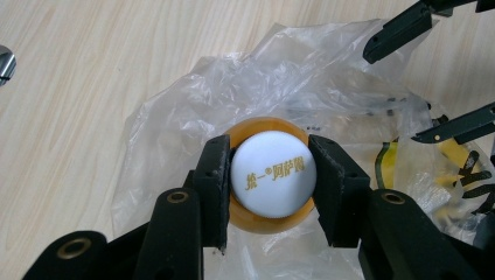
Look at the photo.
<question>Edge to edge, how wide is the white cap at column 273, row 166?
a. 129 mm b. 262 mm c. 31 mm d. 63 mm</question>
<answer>c. 31 mm</answer>
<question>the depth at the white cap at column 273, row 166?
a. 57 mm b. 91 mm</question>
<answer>b. 91 mm</answer>
